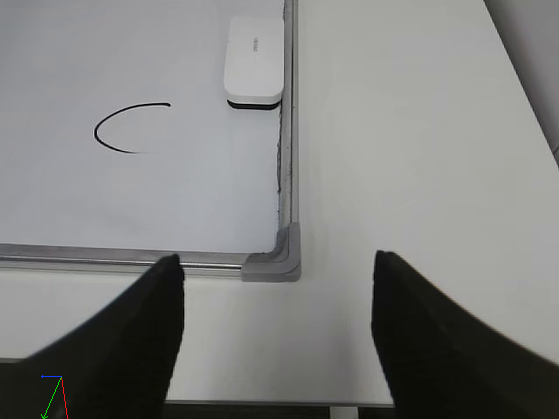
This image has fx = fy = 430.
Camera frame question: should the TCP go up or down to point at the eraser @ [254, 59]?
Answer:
up
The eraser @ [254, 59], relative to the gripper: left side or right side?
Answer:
left
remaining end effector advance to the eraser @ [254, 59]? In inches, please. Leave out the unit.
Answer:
14.6
